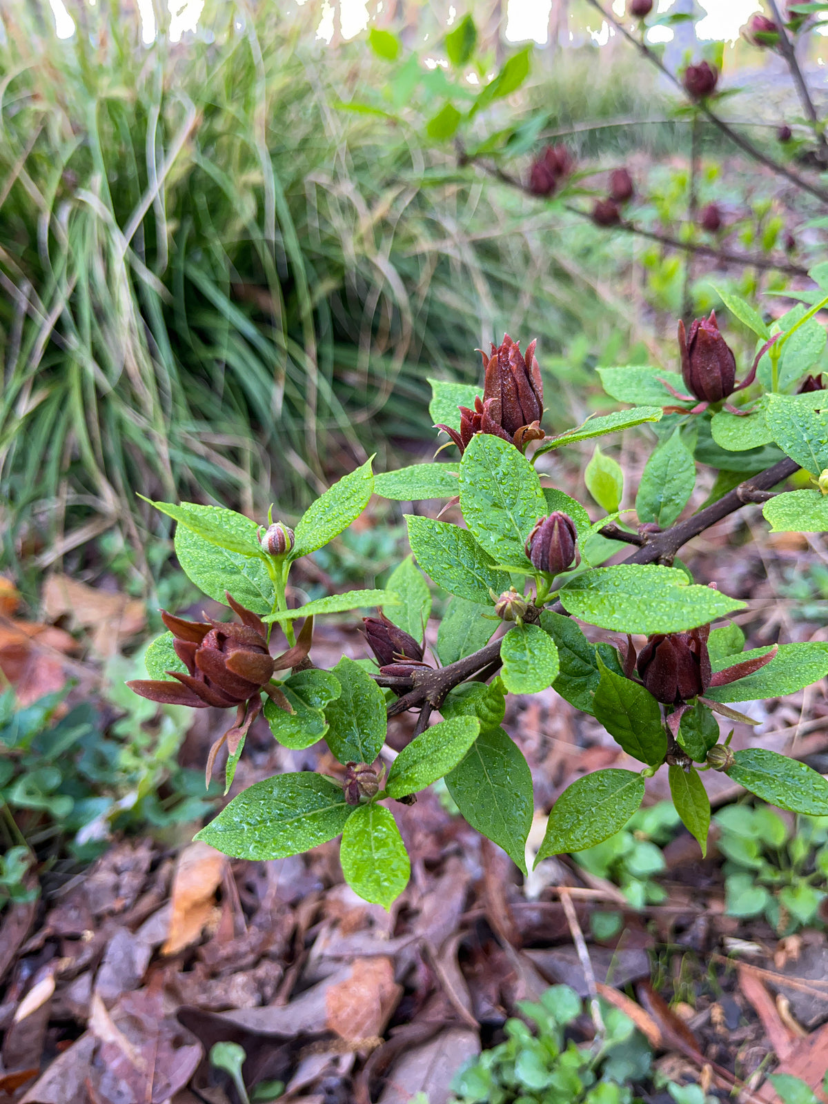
<question>In terms of depth, which comes first from the camera: the dark red flower bud at (x=706, y=361) or the maroon flower at (x=224, y=668)?</question>
<answer>the maroon flower</answer>
<question>Across, is the dark red flower bud at (x=706, y=361) bigger than 2 inches?</question>
<answer>no</answer>
<question>What depth does the camera see the glossy green leaf at (x=644, y=599) at? No need to be exact.</question>
<answer>around 8 inches</answer>
<question>Work out how long the maroon flower at (x=224, y=668) is. No need to be exact.</question>
<answer>around 2 inches</answer>
